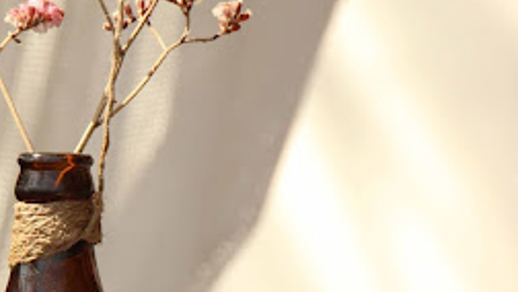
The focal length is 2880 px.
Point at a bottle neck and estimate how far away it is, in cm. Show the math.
Position in the image: (54, 206)
Opposite edges: (29, 262), (70, 155)
Apparent span = sqrt((70 - 29)**2 + (262 - 155)**2) = 115 px
True span ~ 4.3 cm
Distance = focal length * true span / apparent span = 2880 * 4.3 / 115 = 107.7 cm
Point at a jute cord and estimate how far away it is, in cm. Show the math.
Position in the image: (52, 229)
Opposite edges: (11, 243), (99, 212)
Apparent span = sqrt((99 - 11)**2 + (243 - 212)**2) = 93 px
True span ~ 3.5 cm
Distance = focal length * true span / apparent span = 2880 * 3.5 / 93 = 108.4 cm
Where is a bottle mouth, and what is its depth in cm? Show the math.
Position in the image: (54, 177)
Opposite edges: (17, 181), (91, 175)
Apparent span = sqrt((91 - 17)**2 + (181 - 175)**2) = 74 px
True span ~ 2.8 cm
Distance = focal length * true span / apparent span = 2880 * 2.8 / 74 = 109.0 cm
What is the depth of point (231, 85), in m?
1.43
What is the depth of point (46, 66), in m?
1.40
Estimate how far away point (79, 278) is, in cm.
109.2
